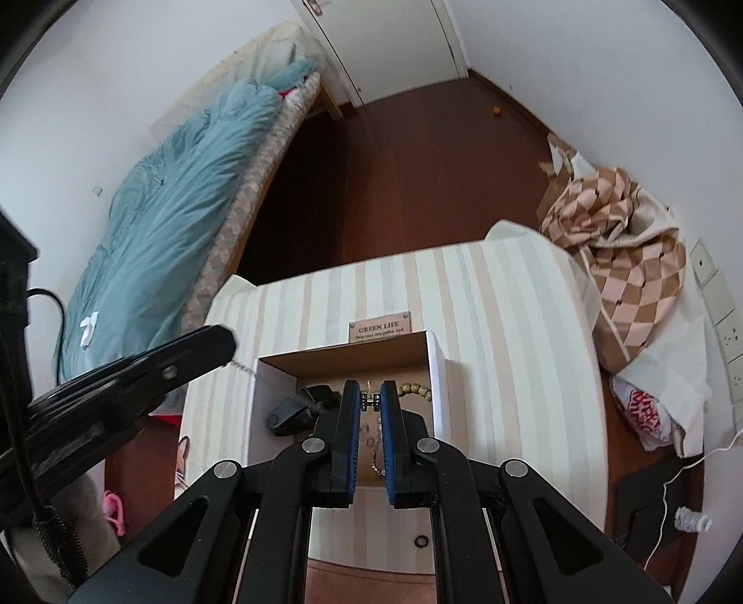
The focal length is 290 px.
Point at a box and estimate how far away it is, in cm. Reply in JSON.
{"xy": [439, 372], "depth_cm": 21.4}
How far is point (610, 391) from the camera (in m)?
0.494
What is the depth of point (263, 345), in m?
0.384
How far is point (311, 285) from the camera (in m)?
0.395
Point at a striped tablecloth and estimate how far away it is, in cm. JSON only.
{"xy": [511, 372], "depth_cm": 24.5}
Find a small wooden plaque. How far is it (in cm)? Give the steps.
Location: (381, 328)
Opposite edges: (348, 334), (411, 321)
Size in pixels = √((411 - 348)² + (334 - 321)²) = 64 px
Actual size ≈ 7.5 cm
Distance = focal length · actual size / size in pixels = 290 · 7.5 / 64 = 34.0 cm
